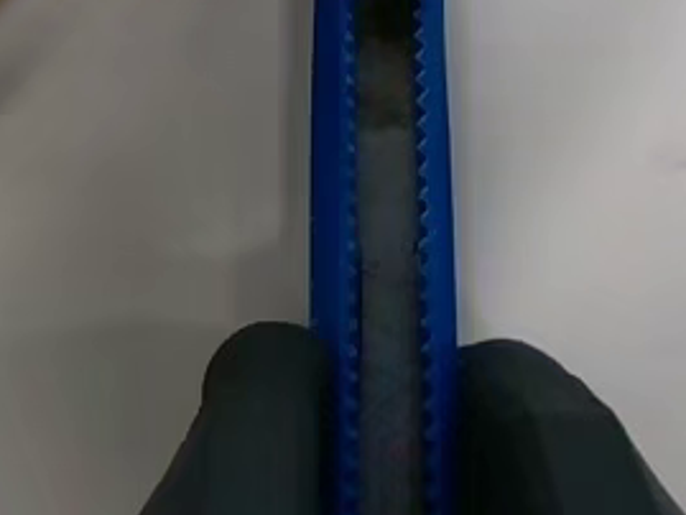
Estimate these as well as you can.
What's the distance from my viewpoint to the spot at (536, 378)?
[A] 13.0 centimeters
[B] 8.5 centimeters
[B]
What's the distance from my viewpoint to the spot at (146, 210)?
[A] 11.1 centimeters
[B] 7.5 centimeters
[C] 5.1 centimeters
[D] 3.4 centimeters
[A]
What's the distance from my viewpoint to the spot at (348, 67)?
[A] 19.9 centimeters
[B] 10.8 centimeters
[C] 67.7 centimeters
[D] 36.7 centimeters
[B]
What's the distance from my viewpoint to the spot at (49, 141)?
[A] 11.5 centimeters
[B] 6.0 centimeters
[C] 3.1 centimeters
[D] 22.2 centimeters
[A]
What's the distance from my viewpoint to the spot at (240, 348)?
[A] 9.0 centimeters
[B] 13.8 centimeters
[A]
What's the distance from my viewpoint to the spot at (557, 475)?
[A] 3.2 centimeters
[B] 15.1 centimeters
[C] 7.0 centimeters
[C]
